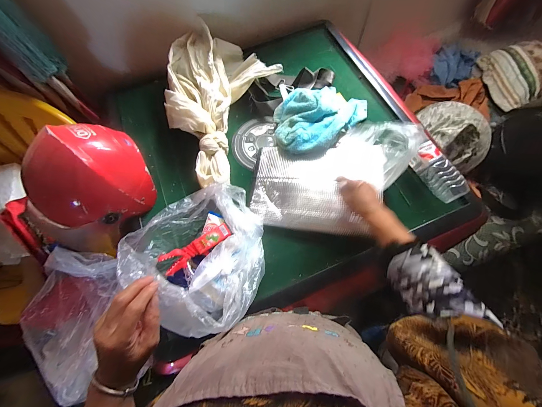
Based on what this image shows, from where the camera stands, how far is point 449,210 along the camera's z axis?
0.567m

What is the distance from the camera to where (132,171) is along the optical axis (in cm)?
52.4

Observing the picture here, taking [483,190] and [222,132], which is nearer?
[222,132]

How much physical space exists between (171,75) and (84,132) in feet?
1.009

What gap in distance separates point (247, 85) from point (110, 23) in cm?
42.7

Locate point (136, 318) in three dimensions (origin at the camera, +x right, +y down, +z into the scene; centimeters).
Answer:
(-16.0, 13.6, 27.3)

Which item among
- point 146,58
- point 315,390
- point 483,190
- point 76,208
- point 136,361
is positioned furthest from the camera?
point 483,190

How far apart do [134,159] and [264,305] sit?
44.8cm

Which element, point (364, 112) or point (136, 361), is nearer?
point (136, 361)

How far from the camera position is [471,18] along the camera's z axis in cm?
110.3

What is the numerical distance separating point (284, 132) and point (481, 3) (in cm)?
127.8

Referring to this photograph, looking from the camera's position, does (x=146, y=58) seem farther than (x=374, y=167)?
Yes

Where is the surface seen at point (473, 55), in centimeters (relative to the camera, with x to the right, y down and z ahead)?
(99.6, -72.5, 113.0)

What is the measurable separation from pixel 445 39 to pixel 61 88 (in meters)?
1.619

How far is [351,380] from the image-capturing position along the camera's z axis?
207 millimetres

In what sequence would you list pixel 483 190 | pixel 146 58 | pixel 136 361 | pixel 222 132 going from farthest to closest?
pixel 483 190, pixel 146 58, pixel 222 132, pixel 136 361

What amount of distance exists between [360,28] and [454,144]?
0.633 metres

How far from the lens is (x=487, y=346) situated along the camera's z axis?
24.4 cm

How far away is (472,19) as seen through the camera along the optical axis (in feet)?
3.612

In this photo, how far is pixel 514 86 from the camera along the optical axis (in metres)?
1.039

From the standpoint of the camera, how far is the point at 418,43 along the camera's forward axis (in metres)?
1.184

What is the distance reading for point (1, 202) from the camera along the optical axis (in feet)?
2.205

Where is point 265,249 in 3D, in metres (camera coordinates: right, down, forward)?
(-0.012, 0.109, 0.544)
